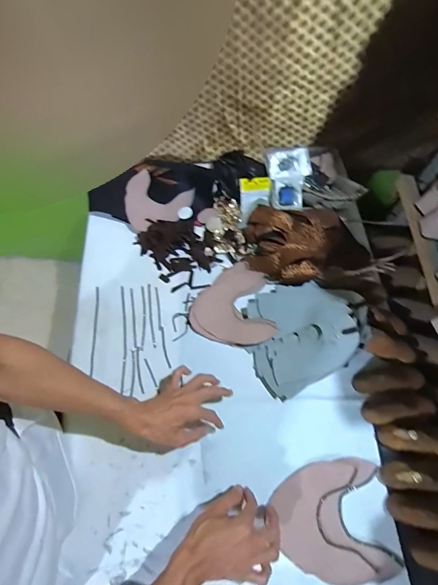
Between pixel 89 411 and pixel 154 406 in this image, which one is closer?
pixel 89 411

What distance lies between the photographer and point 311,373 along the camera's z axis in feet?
2.123

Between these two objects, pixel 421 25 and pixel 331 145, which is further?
pixel 331 145

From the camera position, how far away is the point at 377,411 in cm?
66.4

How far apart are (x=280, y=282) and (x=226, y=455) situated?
36.3 cm

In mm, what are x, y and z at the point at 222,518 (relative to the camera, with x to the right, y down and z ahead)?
(3, 325, 522)

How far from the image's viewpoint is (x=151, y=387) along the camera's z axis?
677mm

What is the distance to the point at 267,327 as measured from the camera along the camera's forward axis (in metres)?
0.718

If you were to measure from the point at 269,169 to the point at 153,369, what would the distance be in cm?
55.9

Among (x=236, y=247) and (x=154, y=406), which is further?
(x=236, y=247)

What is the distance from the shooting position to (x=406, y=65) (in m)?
0.751

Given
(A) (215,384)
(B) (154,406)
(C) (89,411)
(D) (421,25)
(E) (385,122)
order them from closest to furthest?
(C) (89,411) → (B) (154,406) → (A) (215,384) → (D) (421,25) → (E) (385,122)

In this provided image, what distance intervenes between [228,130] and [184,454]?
2.631 feet

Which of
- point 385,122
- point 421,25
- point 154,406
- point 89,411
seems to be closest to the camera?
point 89,411

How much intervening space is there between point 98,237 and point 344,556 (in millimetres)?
769

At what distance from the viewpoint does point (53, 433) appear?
57.3 centimetres

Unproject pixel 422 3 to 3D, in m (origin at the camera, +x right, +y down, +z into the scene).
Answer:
(0.396, -0.566, 0.640)

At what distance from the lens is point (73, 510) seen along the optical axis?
55.1cm

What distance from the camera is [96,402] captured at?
1.569 ft

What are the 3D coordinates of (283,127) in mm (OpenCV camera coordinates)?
(175, -457, 904)

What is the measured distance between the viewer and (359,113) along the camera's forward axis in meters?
0.879

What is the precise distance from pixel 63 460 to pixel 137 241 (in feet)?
1.527

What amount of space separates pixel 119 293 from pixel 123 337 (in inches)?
4.06
